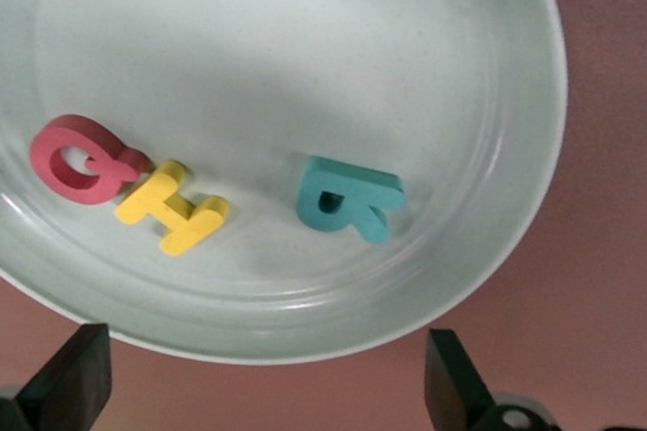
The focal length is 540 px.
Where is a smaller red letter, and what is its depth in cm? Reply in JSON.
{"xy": [115, 166], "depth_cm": 17.9}
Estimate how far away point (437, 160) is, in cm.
17.4
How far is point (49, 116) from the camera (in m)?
0.180
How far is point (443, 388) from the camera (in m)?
0.131
